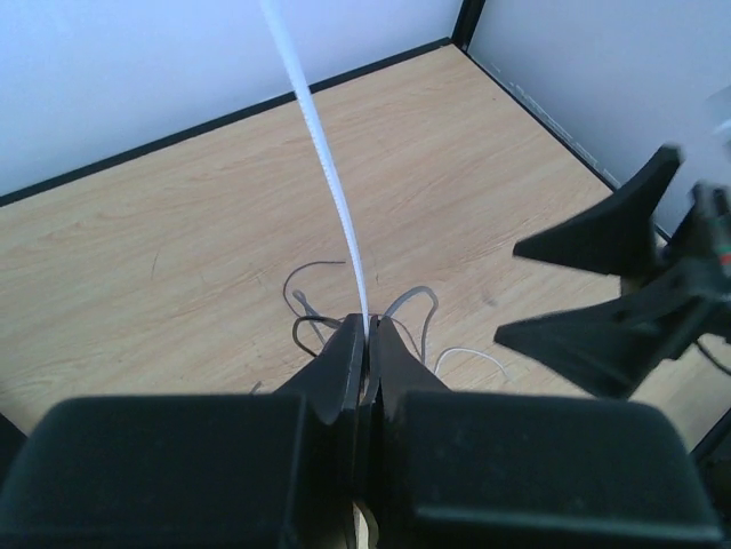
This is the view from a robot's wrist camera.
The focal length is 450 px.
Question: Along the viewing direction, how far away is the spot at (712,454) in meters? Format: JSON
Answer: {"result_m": 0.508}

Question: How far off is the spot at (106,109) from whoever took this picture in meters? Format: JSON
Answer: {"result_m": 0.572}

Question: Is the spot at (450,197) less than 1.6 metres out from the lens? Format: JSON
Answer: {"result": true}

